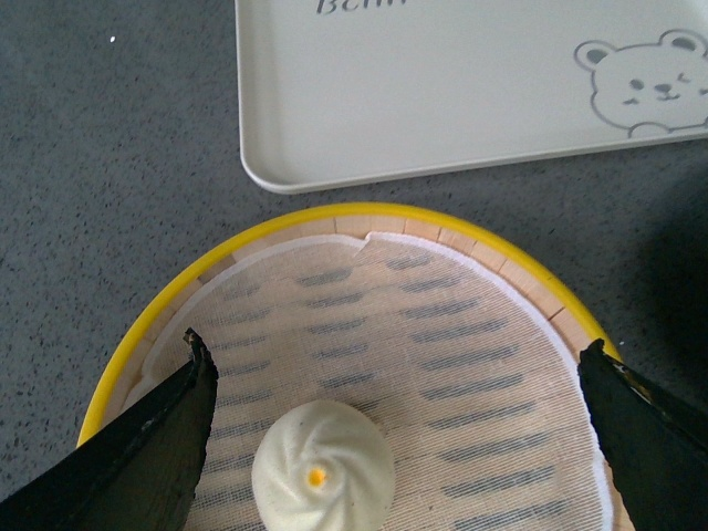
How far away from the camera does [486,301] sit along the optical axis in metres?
0.227

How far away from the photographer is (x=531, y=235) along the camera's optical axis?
26.8 centimetres

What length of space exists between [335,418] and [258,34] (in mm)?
336

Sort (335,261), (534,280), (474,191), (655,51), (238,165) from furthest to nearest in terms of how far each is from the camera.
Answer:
(655,51) > (238,165) > (474,191) > (335,261) > (534,280)

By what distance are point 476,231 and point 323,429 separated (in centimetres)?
11.4

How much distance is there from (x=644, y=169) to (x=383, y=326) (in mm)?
209

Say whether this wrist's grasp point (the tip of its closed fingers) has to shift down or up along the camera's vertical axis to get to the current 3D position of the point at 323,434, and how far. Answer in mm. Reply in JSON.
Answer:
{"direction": "down", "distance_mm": 44}

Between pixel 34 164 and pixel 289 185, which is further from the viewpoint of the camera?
pixel 34 164

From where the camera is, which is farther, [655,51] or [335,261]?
[655,51]

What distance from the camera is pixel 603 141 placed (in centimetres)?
29.6

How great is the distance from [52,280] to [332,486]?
0.231 metres

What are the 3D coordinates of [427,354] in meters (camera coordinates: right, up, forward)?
(0.037, -0.041, 0.222)

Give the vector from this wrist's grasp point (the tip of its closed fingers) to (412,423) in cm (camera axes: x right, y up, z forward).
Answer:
(1.9, -5.0, 10.7)

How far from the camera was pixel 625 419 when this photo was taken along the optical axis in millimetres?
84

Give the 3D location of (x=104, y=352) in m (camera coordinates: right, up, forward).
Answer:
(-0.147, -0.047, 0.258)

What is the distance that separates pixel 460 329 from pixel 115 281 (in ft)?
0.698

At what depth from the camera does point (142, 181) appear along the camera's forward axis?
0.310 m

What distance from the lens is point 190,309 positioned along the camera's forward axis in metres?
0.214

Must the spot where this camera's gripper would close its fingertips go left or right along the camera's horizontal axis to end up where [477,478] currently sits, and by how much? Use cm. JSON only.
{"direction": "right", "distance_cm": 4.7}

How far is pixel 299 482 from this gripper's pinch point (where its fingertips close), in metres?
0.092

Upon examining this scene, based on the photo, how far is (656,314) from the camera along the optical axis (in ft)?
0.804

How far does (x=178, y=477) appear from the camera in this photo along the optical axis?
0.083 m

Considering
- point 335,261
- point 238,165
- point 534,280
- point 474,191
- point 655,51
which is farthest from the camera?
point 655,51

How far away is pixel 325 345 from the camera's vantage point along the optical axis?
226mm

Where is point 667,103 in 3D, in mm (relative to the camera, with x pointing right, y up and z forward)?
(228, 123, 318)

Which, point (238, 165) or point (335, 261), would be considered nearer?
point (335, 261)

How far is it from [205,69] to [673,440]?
39.0 cm
